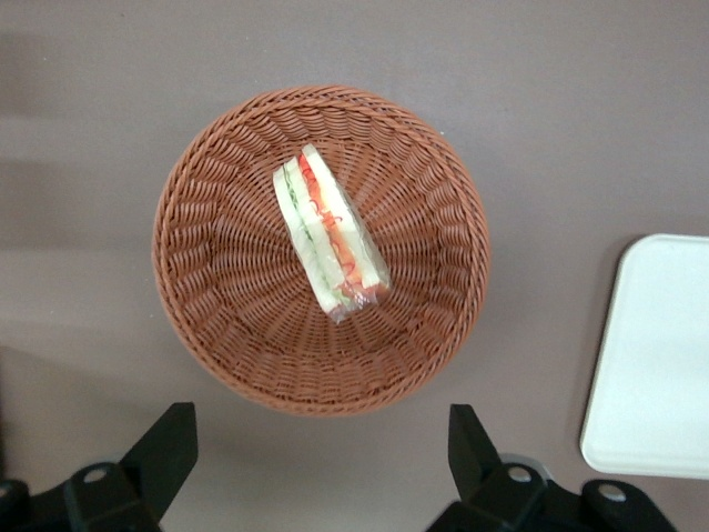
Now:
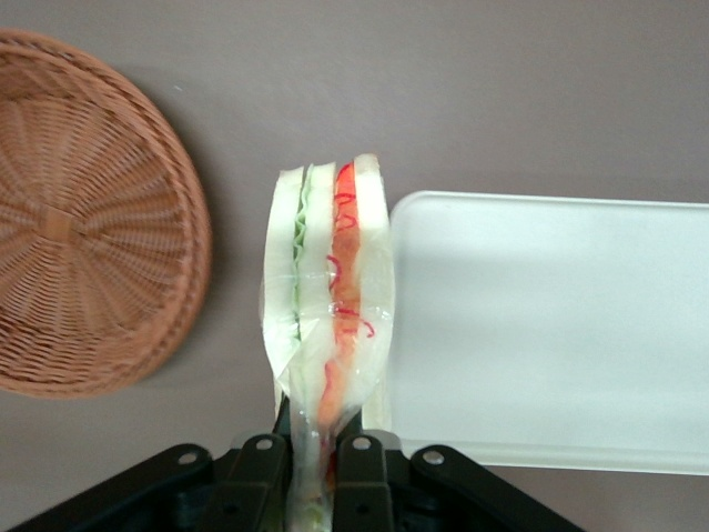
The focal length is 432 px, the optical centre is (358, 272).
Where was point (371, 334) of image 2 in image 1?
moved
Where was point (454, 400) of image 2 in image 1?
[651, 419]
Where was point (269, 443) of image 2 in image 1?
on the gripper
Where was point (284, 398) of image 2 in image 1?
on the gripper
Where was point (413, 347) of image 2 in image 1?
[621, 371]
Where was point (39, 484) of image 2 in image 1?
[254, 487]
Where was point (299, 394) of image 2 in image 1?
moved
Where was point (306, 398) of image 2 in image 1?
moved
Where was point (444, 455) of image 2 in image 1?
on the gripper
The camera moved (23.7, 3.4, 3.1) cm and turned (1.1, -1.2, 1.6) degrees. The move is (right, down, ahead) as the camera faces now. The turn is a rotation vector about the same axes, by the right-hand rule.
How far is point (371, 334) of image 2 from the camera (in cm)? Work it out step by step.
Same point in image 1: it moved, so can't triangulate
Depth ≈ 14.2 cm
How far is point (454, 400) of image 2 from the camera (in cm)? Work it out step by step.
Same point in image 1: (651, 419)
Lens distortion: small
With the camera's turn undone = (651, 419) rotated by (-1.1, 1.2, -1.6) degrees = (671, 422)
Shift in x = 671 − 454 = 217 px
Pixels from centre = 671 − 358 = 313 px
Depth = (focal length × move right − pixels from centre × move ahead) / shift = (432 × 23.7 − 313 × 3.1) / 217 = (10238.4 − 970.3) / 217 = 9268.1 / 217 = 42.7 cm
